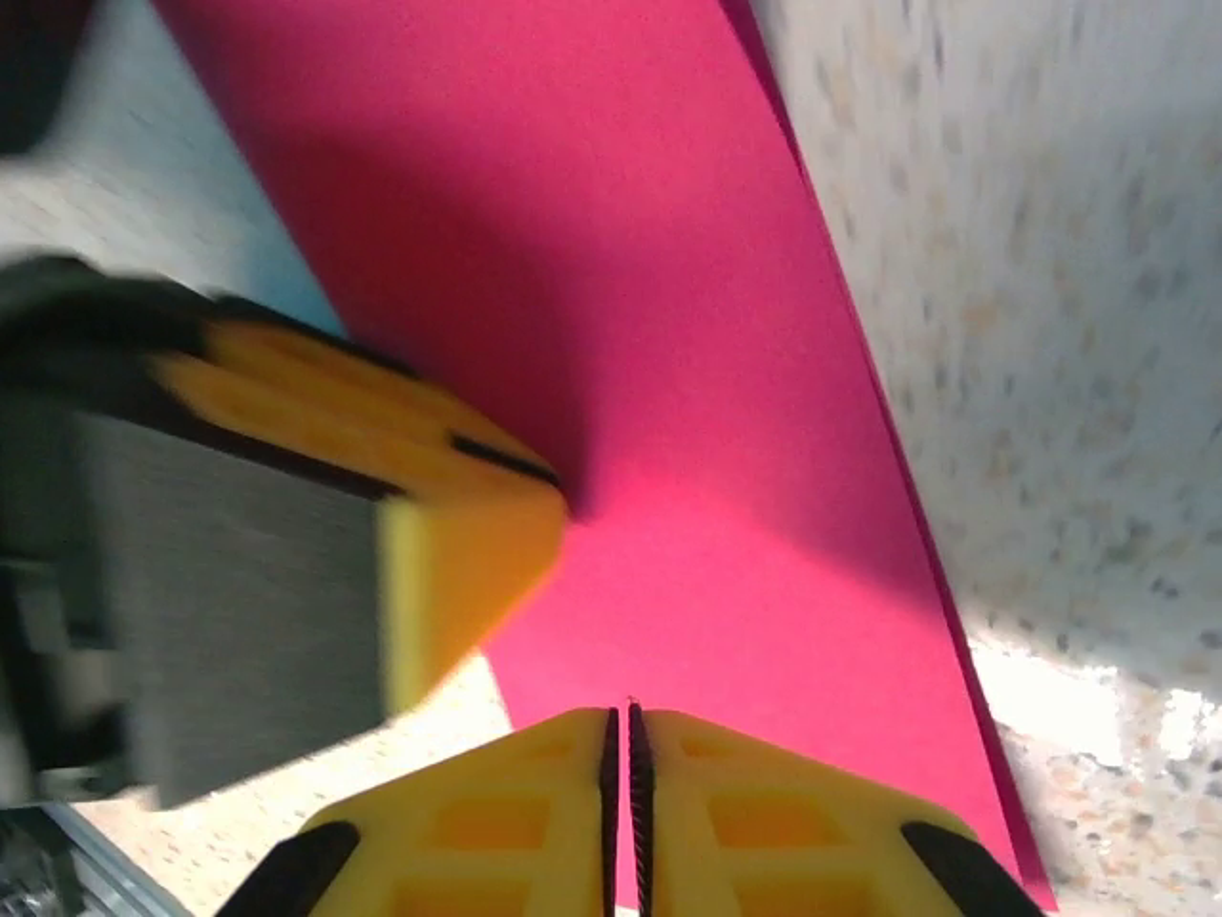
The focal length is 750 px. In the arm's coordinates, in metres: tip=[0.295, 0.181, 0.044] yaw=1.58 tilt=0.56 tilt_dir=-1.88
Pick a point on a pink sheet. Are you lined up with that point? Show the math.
Pink sheet: at (545, 199)
Spot straight below the gripper: (742, 616)
Gap right in the image ≈ -0.036 m
Gap up in the image ≈ 0.066 m
Image right, in the arm's axes = (cos(yaw), sin(yaw)) = (cos(1.58), sin(1.58)) = (-0.009, 1.000)
Image up, in the arm's axes = (-sin(yaw), cos(yaw)) = (-1.000, -0.009)
Move = gap right × image right + gap up × image up = -0.036 × (-0.009, 1.000) + 0.066 × (-1.000, -0.009) = (-0.066, -0.037) m
Target = tip + move = (0.295, 0.181) + (-0.066, -0.037) = (0.229, 0.144) m
Length of the move = √((-0.066)² + (-0.037)²) = 0.076 m
Lined up (within 0.02 m)? 0.076 ≥ 0.02, so no
